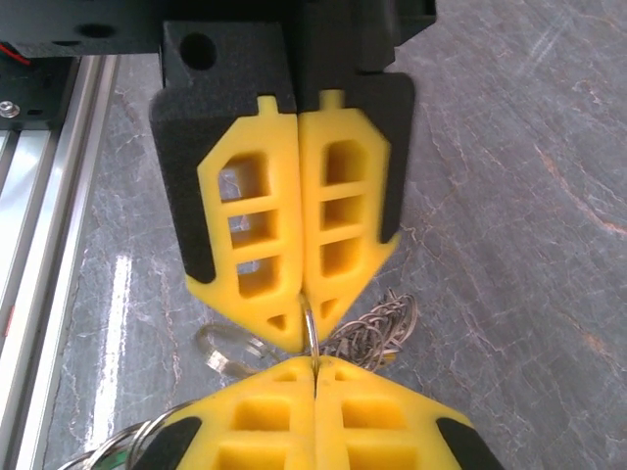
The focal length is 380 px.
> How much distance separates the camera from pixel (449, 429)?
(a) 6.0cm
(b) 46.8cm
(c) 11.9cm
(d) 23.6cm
a
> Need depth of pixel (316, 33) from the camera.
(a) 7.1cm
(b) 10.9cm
a
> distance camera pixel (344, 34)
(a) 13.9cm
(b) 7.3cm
b
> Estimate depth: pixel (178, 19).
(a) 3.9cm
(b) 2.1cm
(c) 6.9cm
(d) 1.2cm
c
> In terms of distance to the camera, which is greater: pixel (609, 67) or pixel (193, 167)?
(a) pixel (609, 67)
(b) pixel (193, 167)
a
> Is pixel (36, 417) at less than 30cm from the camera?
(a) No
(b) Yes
b
